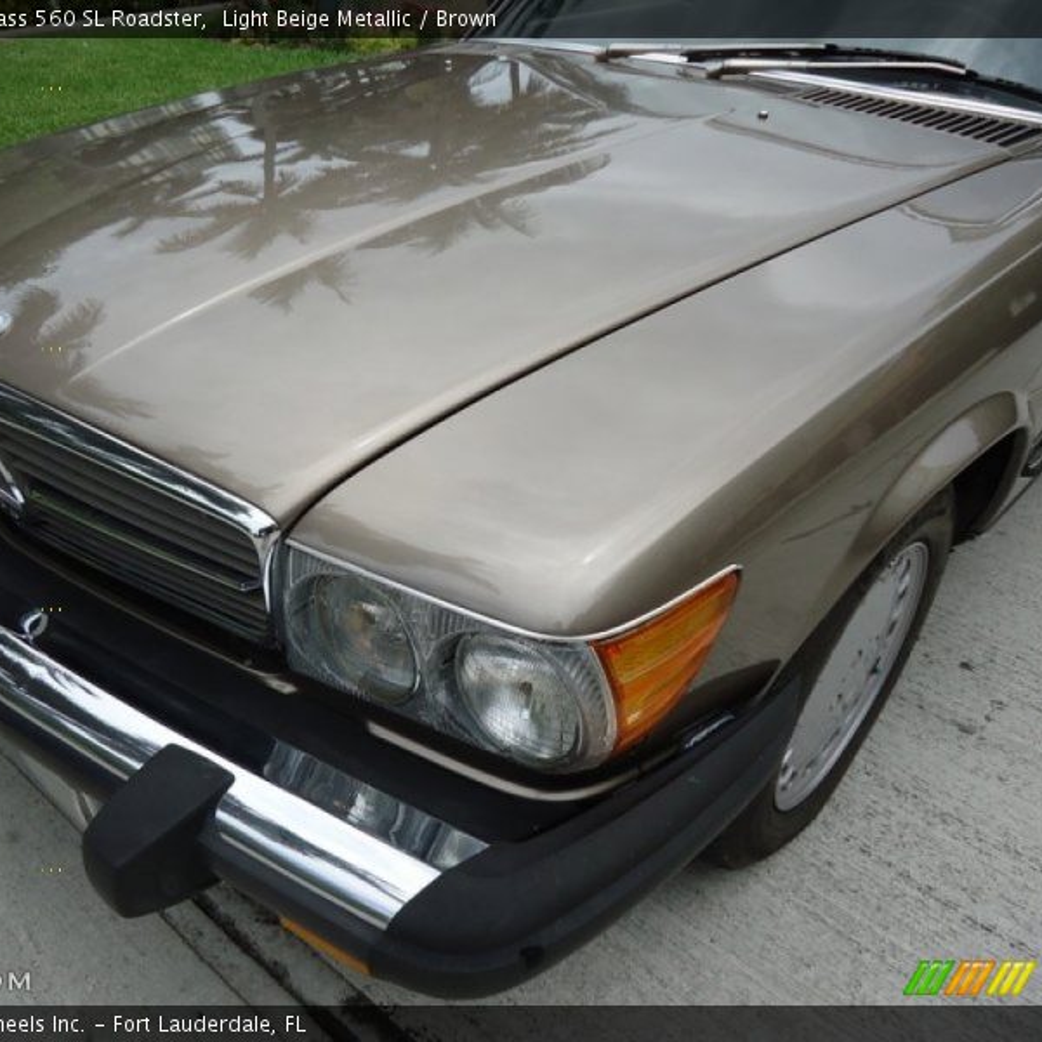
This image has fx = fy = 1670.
- Sanity check: how long is the round headlight lens at (518, 699) really?
[A] 0.03 m
[B] 0.07 m
[C] 0.01 m
[D] 0.14 m
- D
- Order the round headlight lens at (518, 699) and the beige car hood at (367, 245) by distance to the camera: which is closest?
[A] the beige car hood
[B] the round headlight lens
- B
